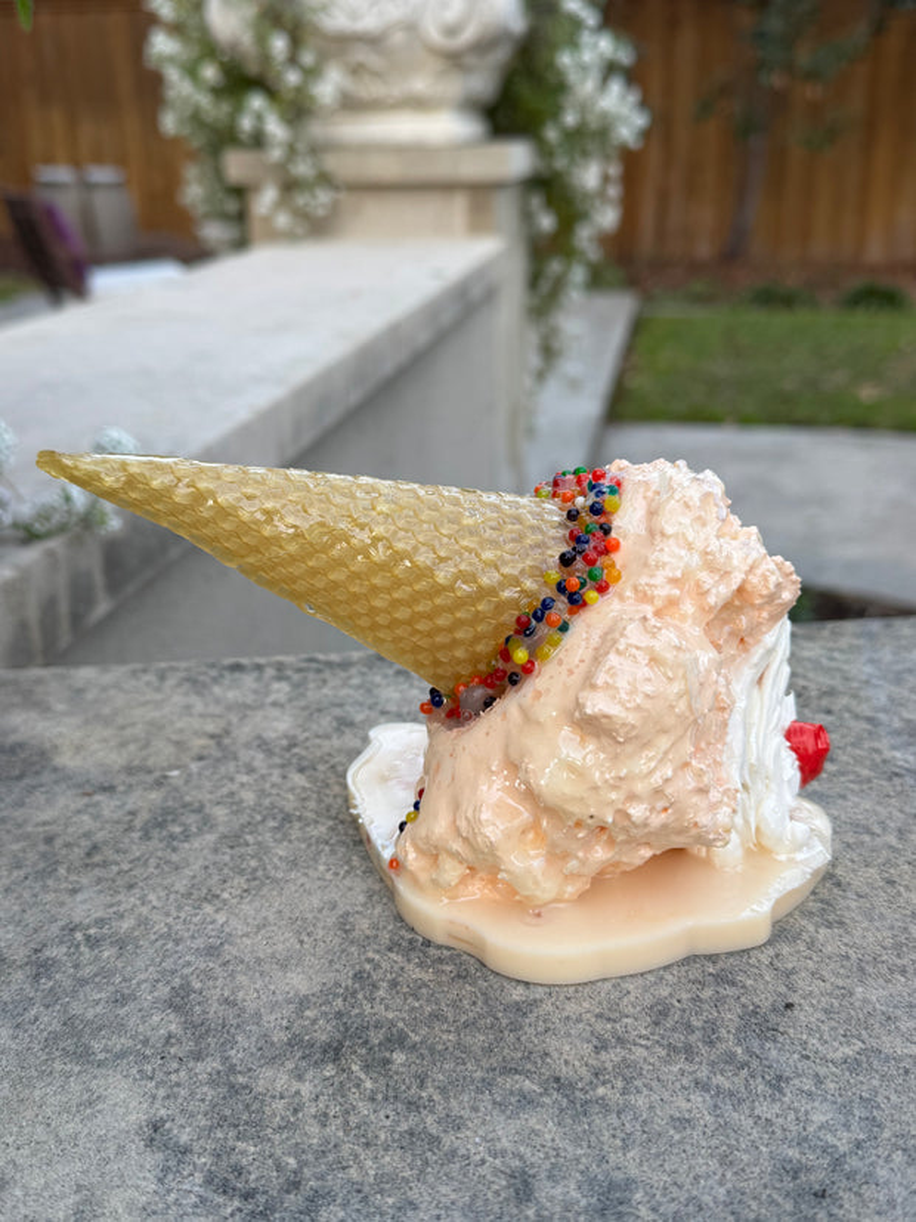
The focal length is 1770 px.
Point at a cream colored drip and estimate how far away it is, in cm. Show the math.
Location: (605, 910)
Edge pixels: (370, 853), (777, 919)
Size in pixels = sqrt((777 - 370)^2 + (919 - 853)^2) = 412 px
Actual size ≈ 11.7 cm
Depth = focal length * actual size / size in pixels = 1770 * 11.7 / 412 = 50.3 cm
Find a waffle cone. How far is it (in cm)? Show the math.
Location: (353, 548)
Edge pixels: (39, 460), (535, 597)
Size in pixels = sqrt((535 - 39)^2 + (597 - 460)^2) = 515 px
Actual size ≈ 14.7 cm
Depth = focal length * actual size / size in pixels = 1770 * 14.7 / 515 = 50.5 cm
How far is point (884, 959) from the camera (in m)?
0.497
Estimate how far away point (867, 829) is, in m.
0.554
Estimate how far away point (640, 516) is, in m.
0.501
